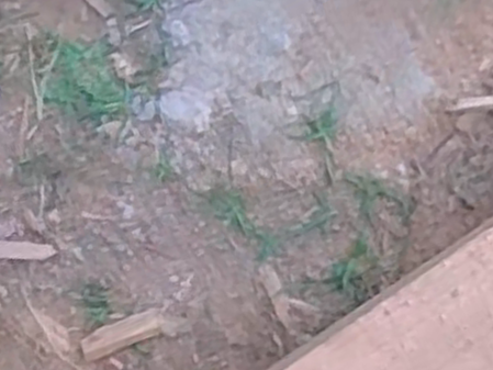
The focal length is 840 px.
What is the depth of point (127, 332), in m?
0.511
